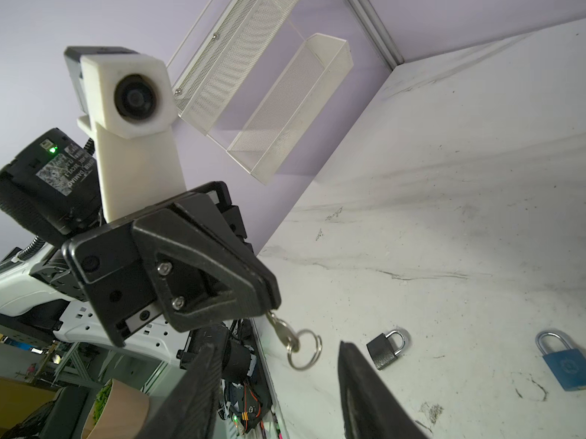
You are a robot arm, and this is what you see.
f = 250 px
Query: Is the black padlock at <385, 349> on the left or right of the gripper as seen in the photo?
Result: Right
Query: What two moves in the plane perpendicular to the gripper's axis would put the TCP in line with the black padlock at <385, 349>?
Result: 14.1 centimetres right, 19.9 centimetres down
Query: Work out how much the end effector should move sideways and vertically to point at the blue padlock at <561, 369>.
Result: 23.8 centimetres right, 11.3 centimetres down
